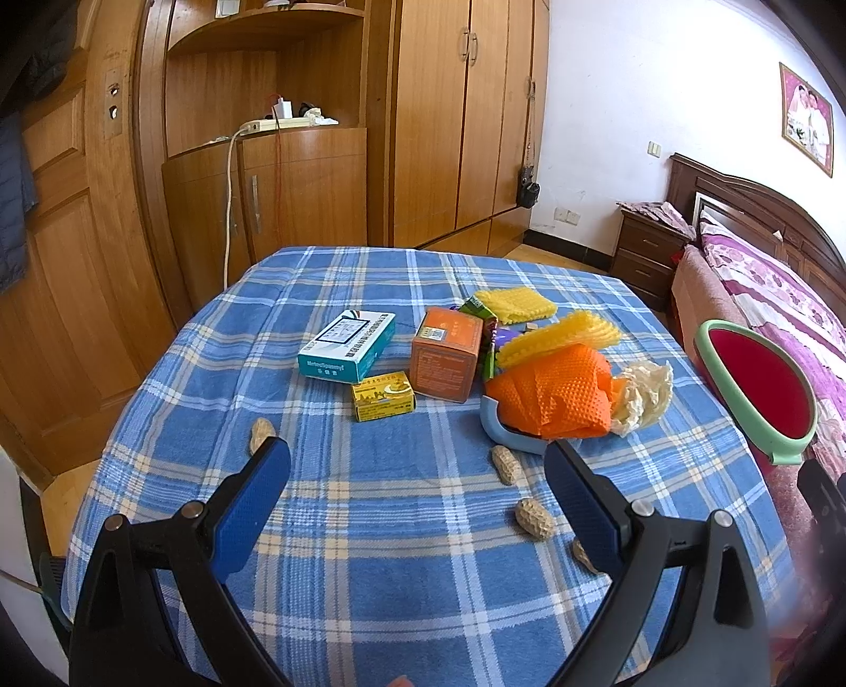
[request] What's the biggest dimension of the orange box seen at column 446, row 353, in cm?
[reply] 6.5
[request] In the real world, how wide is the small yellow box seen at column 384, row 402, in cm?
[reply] 4.1
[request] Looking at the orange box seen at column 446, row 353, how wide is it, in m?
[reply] 0.044
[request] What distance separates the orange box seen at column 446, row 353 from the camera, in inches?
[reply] 8.4
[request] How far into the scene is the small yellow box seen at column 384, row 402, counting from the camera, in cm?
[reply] 21.5
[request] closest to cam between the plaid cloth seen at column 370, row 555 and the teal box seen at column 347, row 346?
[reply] plaid cloth
